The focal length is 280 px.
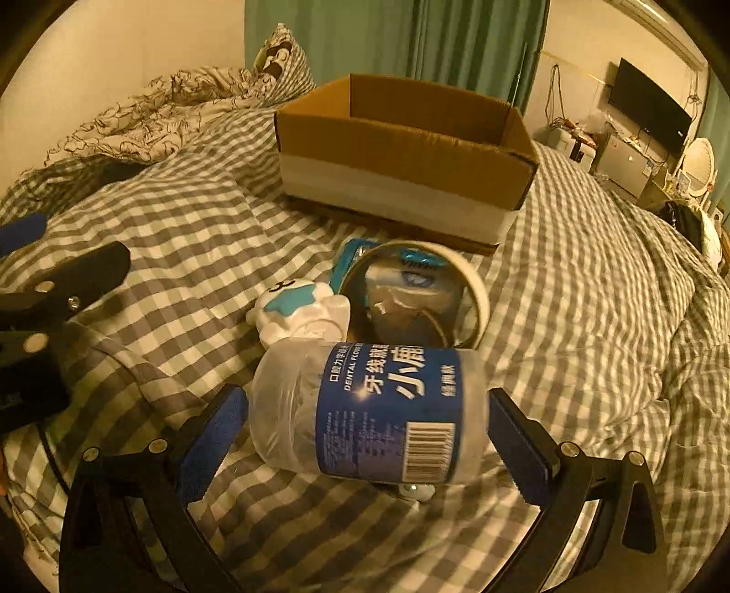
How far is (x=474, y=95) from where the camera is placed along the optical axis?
0.252 metres

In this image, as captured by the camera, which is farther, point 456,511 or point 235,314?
point 235,314

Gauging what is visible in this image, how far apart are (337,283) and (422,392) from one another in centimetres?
13.7

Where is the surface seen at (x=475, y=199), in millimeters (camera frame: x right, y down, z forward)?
(86, -83, 196)

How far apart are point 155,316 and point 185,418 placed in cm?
5.9

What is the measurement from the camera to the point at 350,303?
15.3cm

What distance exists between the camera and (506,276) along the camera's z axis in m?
0.221

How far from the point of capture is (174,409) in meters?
0.110

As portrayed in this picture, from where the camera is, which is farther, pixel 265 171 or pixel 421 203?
pixel 265 171

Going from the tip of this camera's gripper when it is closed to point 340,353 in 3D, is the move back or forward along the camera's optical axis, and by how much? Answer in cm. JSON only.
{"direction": "back", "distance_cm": 2.5}

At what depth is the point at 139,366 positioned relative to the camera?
0.107 metres

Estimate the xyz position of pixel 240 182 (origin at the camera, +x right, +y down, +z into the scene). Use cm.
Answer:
(-13.6, -13.6, 26.7)

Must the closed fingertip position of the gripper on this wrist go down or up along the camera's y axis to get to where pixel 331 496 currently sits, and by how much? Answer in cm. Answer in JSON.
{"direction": "down", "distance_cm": 5.5}

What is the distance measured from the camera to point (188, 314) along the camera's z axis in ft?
0.481

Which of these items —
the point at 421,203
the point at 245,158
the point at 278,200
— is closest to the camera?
the point at 421,203

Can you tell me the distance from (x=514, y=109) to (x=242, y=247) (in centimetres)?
33.4

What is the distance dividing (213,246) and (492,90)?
7.416 feet

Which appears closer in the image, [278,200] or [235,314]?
[235,314]

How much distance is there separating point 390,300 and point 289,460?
9.0cm

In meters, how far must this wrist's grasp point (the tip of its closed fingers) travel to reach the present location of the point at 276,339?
0.048

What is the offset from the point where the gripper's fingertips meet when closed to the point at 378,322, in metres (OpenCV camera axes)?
(0.007, -0.028, 0.020)

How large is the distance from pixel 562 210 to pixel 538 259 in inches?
5.66

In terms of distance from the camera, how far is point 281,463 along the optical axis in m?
0.096

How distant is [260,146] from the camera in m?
0.331

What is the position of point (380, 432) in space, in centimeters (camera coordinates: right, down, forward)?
(0.5, 4.1, 8.5)

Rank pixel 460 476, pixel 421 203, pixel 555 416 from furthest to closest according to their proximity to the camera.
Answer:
pixel 421 203
pixel 555 416
pixel 460 476

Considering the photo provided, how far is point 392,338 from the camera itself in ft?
0.490
